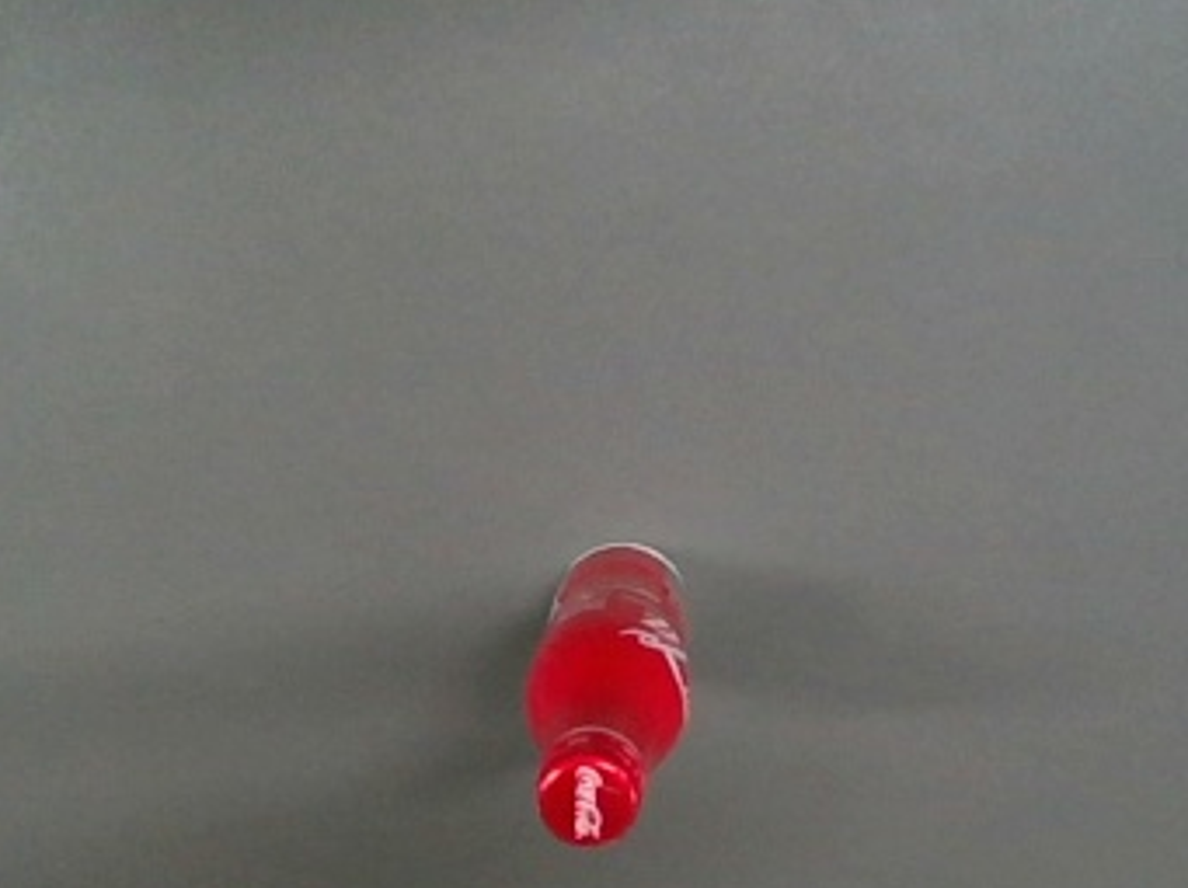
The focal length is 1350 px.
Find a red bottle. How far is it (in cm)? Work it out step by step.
Location: (611, 691)
Endpoints: (527, 694), (688, 694)
Size in the image = 688 − 527 = 161 px
Actual size ≈ 5.0 cm
Depth = focal length × actual size / size in the image = 1350 × 5.0 / 161 = 41.9 cm
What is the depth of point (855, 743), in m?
0.551
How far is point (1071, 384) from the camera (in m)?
0.509
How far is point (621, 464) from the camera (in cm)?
52.0
